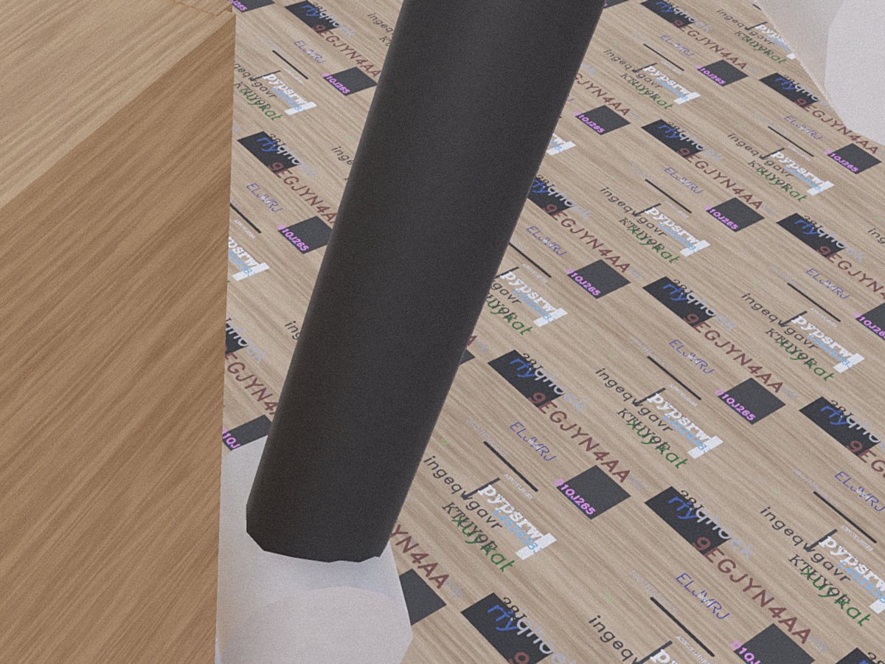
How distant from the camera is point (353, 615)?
68.8 cm

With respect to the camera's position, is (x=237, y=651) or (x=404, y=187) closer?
(x=404, y=187)

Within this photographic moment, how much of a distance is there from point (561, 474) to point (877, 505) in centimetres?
21.4

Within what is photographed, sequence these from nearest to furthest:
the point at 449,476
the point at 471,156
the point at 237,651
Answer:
the point at 471,156, the point at 237,651, the point at 449,476

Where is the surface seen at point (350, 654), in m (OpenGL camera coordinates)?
(-0.043, -0.150, -0.707)

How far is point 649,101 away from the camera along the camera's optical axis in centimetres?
136.3

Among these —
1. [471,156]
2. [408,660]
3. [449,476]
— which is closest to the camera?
[471,156]

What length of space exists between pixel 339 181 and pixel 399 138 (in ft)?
2.19

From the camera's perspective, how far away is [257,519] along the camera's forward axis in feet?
2.26

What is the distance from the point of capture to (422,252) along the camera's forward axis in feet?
1.88

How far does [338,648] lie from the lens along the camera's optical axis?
702 millimetres

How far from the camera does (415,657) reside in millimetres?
877

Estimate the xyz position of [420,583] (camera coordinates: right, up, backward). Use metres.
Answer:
(-0.014, -0.153, -0.918)

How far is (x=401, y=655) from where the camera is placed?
2.353 feet

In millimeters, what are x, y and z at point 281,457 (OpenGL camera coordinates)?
(-70, -55, -662)

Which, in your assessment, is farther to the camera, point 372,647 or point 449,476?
point 449,476

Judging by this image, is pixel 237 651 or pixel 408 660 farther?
pixel 408 660

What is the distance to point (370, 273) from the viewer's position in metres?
0.59

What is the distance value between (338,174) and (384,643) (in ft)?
1.92

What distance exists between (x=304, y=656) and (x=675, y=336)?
50.5 centimetres

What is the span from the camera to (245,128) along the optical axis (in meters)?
1.26

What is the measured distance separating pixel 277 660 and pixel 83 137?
1.307ft

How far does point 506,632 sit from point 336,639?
0.729ft
